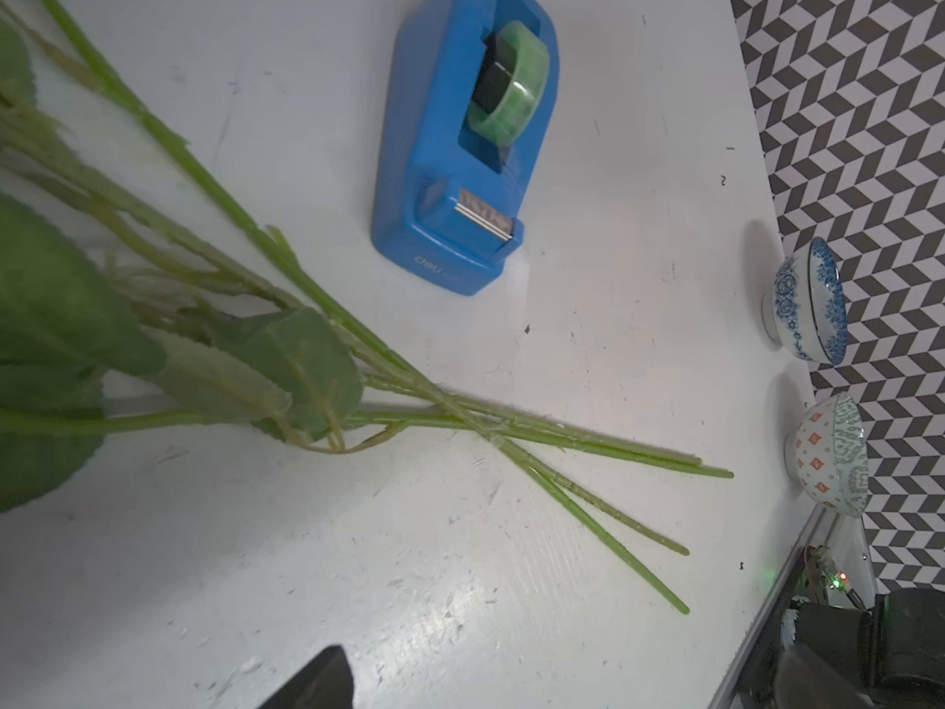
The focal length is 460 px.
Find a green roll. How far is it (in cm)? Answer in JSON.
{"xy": [514, 70], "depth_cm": 16.9}
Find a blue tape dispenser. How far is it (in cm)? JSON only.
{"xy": [473, 75], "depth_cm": 17.1}
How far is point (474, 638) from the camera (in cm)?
20.2
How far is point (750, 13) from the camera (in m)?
0.516
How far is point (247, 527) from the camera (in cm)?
14.8
